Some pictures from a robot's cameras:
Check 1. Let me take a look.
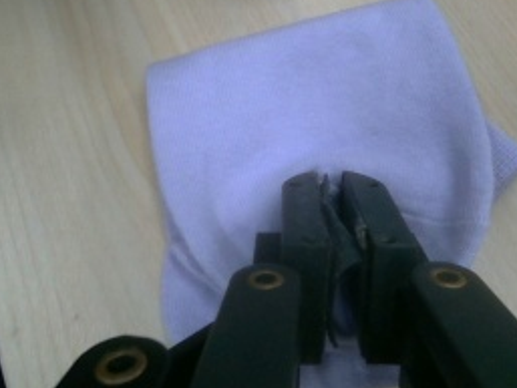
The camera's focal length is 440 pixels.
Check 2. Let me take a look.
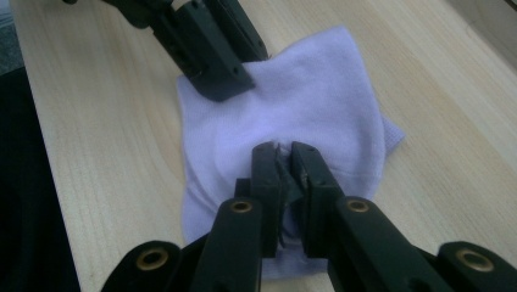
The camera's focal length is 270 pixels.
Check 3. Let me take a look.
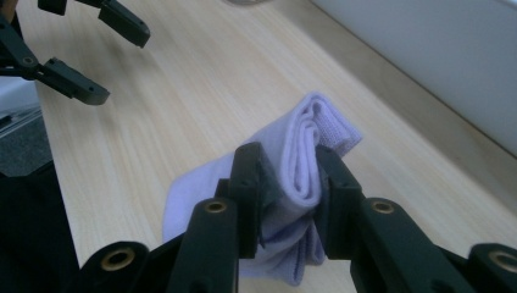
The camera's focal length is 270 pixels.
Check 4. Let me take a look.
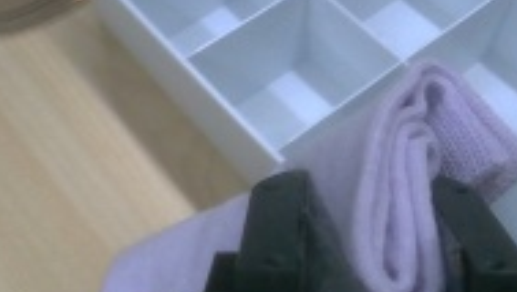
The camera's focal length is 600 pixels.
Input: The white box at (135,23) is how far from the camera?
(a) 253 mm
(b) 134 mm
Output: a
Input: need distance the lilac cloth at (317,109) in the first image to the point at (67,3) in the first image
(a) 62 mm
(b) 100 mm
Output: b
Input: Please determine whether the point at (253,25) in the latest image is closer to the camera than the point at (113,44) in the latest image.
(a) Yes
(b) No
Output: a
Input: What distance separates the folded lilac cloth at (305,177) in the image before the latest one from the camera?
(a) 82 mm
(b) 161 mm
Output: a
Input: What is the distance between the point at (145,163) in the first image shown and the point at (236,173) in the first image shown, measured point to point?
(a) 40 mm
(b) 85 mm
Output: a
